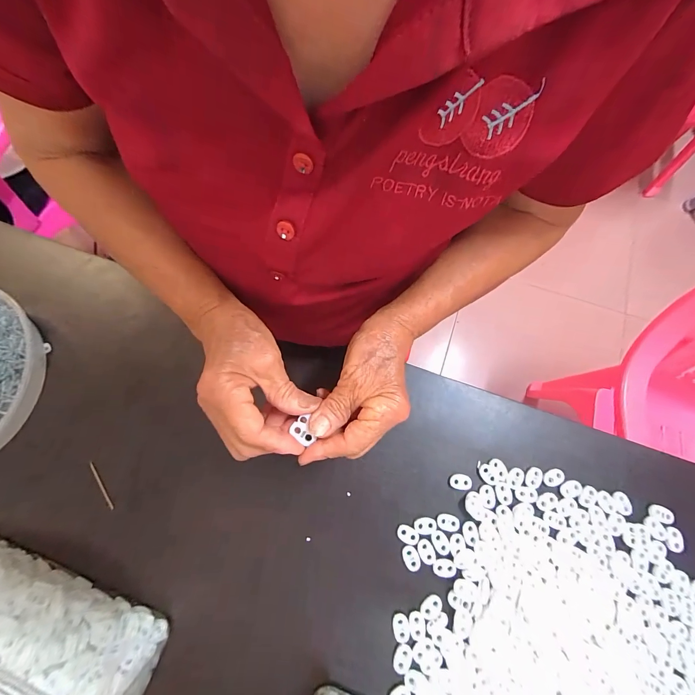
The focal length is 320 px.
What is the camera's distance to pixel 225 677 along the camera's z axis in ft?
0.97

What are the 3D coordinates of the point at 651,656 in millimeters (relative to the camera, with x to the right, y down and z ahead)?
(283, 288, 295)

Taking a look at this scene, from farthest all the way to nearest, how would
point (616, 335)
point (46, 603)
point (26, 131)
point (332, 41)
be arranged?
point (616, 335)
point (46, 603)
point (26, 131)
point (332, 41)

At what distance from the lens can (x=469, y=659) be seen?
0.29 meters

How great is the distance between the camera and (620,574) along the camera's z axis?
31.3 centimetres

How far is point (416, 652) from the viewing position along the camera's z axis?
0.30 metres

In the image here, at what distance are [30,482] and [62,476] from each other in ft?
0.10

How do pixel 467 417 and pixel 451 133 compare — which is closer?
pixel 451 133

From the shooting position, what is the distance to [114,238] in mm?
255

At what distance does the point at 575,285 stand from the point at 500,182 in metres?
1.56

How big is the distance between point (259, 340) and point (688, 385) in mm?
1061

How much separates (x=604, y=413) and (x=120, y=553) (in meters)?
0.96

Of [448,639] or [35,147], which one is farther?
[448,639]

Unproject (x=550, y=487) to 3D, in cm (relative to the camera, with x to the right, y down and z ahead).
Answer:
(21.8, 15.1, 34.0)

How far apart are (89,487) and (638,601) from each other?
0.57 meters

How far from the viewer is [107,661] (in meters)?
0.28

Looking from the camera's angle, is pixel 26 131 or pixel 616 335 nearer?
pixel 26 131

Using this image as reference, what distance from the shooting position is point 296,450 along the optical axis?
0.786 ft

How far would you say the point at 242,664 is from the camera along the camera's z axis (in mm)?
297

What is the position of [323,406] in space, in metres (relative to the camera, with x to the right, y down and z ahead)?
(-0.019, 0.046, 0.247)

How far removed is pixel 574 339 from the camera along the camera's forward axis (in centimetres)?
132.9

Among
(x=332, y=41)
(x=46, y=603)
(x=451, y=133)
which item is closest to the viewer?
(x=332, y=41)

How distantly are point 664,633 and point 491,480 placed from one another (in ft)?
0.65
